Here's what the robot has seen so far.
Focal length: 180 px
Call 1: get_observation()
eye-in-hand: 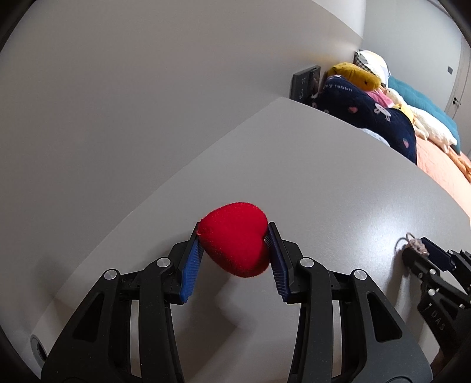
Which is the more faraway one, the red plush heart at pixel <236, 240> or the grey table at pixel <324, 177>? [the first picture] grey table
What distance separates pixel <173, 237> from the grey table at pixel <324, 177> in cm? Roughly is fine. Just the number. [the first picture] 16
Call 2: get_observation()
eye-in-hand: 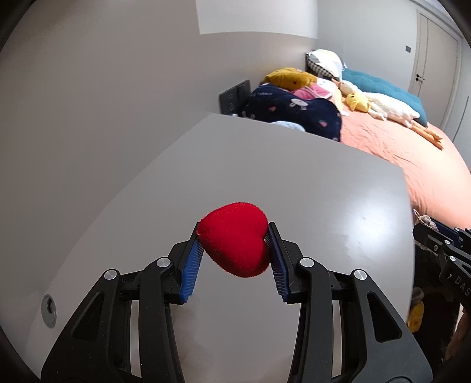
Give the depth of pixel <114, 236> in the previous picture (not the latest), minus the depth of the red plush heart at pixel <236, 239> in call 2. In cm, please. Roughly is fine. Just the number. 5
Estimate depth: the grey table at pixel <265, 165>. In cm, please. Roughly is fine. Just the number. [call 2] 30
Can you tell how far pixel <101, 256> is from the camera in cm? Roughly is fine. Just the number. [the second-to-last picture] 13
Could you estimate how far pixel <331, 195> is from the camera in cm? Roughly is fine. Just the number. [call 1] 17
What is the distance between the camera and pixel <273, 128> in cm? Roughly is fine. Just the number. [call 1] 24
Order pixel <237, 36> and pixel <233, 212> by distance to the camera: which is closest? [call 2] pixel <233, 212>
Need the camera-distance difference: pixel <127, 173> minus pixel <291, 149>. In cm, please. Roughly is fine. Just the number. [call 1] -7
